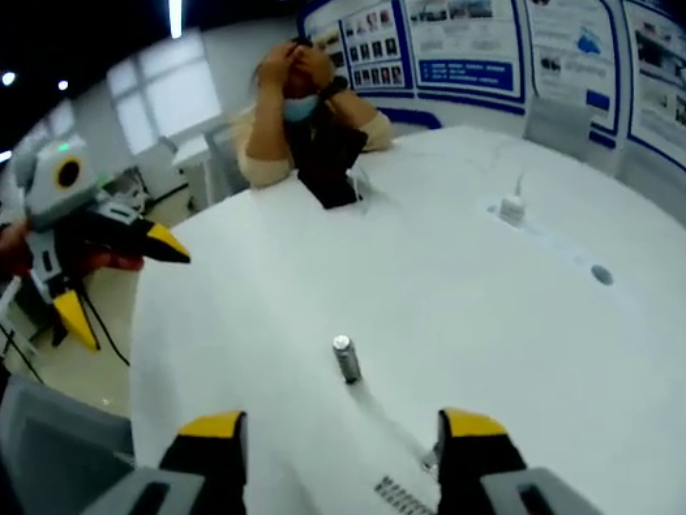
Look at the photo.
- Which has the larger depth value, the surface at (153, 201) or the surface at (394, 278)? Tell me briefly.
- I'd go with the surface at (153, 201).
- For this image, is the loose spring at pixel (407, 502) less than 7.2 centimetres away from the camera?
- no
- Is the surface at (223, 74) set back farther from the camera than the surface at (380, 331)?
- yes
